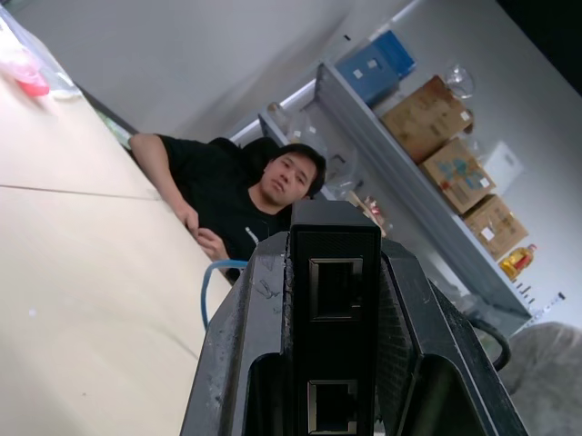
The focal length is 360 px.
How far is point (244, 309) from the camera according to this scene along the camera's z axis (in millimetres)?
68

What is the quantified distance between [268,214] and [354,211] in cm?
110.8

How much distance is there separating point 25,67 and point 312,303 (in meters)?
0.486

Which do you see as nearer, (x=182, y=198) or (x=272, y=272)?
(x=272, y=272)

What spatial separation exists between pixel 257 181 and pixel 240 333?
117.6 cm

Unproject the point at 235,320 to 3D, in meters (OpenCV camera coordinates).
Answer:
(-0.010, 0.019, 0.066)

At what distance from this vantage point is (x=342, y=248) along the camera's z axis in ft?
0.254

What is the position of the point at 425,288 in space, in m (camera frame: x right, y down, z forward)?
(0.026, 0.014, 0.069)

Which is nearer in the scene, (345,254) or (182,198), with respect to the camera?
(345,254)

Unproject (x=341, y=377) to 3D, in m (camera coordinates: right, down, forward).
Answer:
(0.011, 0.035, 0.078)

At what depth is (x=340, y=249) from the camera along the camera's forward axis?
0.078m

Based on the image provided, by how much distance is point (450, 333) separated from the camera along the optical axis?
0.203 feet

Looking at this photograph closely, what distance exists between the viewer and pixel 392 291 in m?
0.070

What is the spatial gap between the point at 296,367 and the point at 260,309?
2.2cm

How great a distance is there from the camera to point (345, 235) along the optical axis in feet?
0.254

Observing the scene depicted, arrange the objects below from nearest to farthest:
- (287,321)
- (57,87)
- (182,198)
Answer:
(287,321)
(57,87)
(182,198)

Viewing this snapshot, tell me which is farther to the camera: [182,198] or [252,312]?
[182,198]

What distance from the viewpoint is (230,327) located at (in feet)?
0.214

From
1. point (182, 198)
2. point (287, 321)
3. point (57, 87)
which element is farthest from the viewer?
point (182, 198)

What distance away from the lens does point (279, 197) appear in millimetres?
1186

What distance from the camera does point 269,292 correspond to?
0.224 ft

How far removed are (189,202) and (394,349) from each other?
1.010 meters
